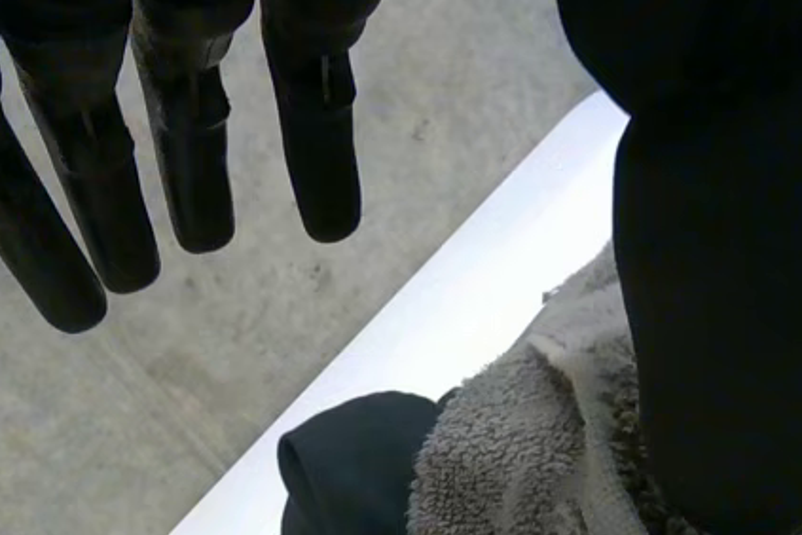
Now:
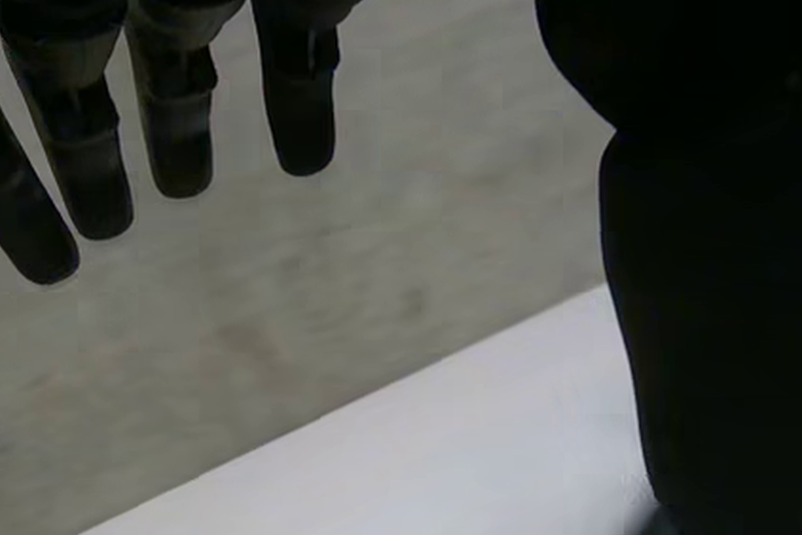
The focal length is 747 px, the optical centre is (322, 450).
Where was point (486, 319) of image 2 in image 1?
[395, 268]
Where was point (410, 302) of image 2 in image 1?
[316, 278]
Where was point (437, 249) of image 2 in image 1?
hidden
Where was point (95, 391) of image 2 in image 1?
[49, 473]
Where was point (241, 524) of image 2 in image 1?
out of view
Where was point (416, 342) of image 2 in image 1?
[338, 313]
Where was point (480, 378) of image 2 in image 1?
[411, 320]
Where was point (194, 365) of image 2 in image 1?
[134, 412]
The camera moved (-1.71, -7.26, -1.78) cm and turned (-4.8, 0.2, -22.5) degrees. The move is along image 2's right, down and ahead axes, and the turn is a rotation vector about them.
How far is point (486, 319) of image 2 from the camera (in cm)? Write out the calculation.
In image 1: (395, 268)
Lens distortion: small
Without the rotation = (395, 268) rotated by (4.8, -0.2, 22.5) degrees = (472, 245)
Disparity in y = 245 - 319 = -74 px
Pixels from centre = 245 - 450 = -205 px
Depth = (focal length * move down - pixels from centre * move ahead) / disparity = (747 * (-7.26) - (-205) * (-1.78)) / (-74) = (-5423.22 - 364.9) / (-74) = -5788.12 / (-74) = 78.2 cm
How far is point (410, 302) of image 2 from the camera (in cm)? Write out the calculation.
In image 1: (316, 278)
Lens distortion: small
Without the rotation = (316, 278) rotated by (4.8, -0.2, 22.5) degrees = (393, 223)
Disparity in y = 223 - 302 = -79 px
Pixels from centre = 223 - 450 = -227 px
Depth = (focal length * move down - pixels from centre * move ahead) / disparity = (747 * (-7.26) - (-227) * (-1.78)) / (-79) = (-5423.22 - 404.06) / (-79) = -5827.28 / (-79) = 73.8 cm
